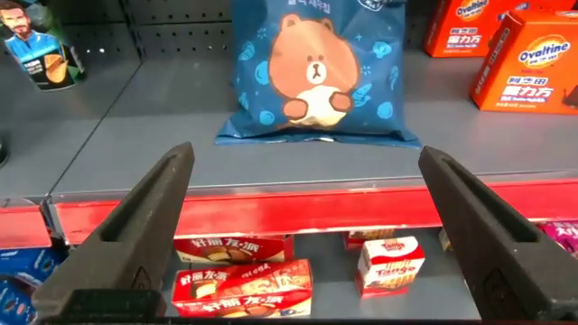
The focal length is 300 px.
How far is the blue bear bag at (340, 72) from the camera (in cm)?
27.8
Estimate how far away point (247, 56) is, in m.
0.268
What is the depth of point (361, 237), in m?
0.618
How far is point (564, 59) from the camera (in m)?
0.291
